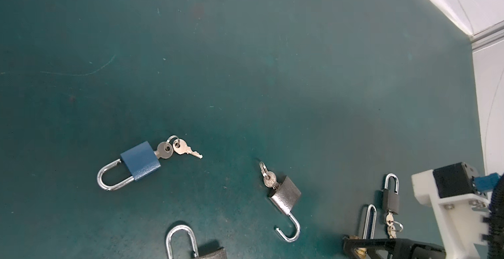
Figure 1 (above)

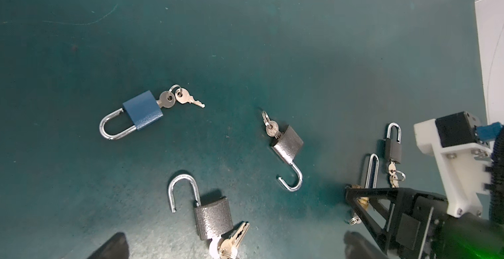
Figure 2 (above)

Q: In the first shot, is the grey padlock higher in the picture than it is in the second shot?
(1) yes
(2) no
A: 2
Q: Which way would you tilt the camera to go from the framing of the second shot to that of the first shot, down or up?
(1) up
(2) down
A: 1
